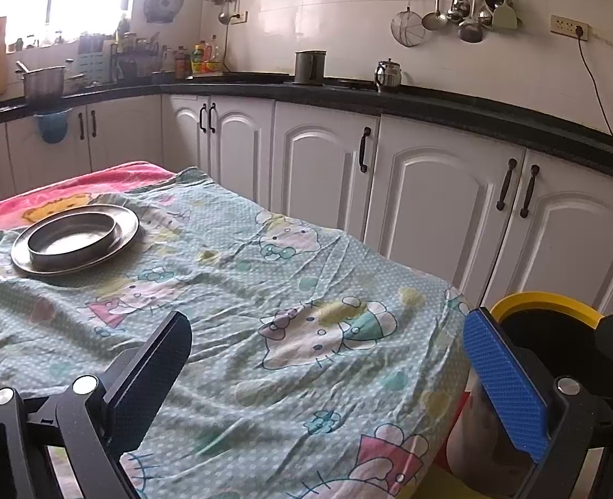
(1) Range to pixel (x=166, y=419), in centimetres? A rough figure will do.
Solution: About 20 centimetres.
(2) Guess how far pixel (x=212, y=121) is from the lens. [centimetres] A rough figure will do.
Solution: 129 centimetres from the camera.
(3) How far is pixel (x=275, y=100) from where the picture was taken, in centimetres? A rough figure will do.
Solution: 104 centimetres.
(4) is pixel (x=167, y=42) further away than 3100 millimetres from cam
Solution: No.
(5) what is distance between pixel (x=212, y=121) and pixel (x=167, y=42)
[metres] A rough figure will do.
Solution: About 1.10 metres, straight-line.
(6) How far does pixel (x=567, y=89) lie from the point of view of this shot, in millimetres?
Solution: Approximately 834 millimetres.
